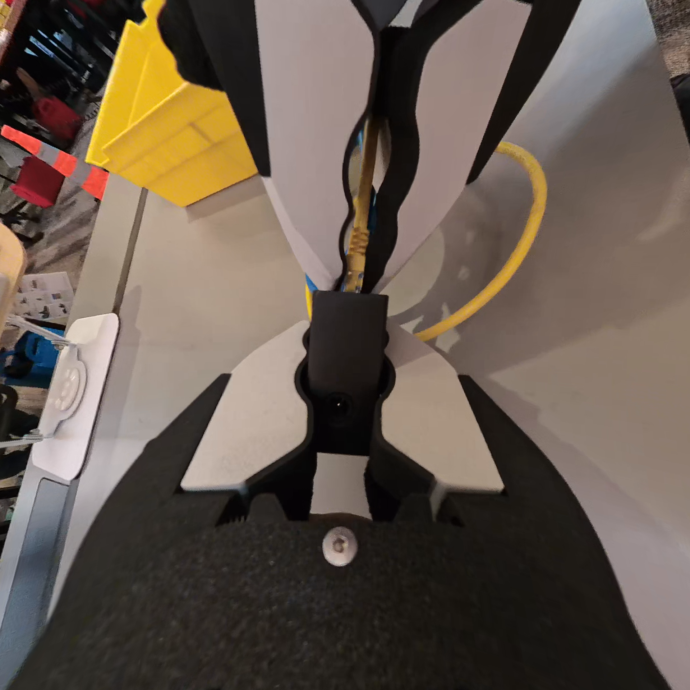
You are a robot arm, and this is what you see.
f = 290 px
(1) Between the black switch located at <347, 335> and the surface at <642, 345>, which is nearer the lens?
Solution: Pretty sure it's the black switch located at <347, 335>.
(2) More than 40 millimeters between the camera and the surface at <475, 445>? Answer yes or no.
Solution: yes
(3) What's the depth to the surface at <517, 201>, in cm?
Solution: Somewhere near 18.7 centimeters.
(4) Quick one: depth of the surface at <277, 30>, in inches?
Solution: I'd say 2.4 inches.
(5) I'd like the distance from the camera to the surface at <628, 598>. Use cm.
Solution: Its depth is about 12.6 centimeters.
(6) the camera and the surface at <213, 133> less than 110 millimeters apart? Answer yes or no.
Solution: no
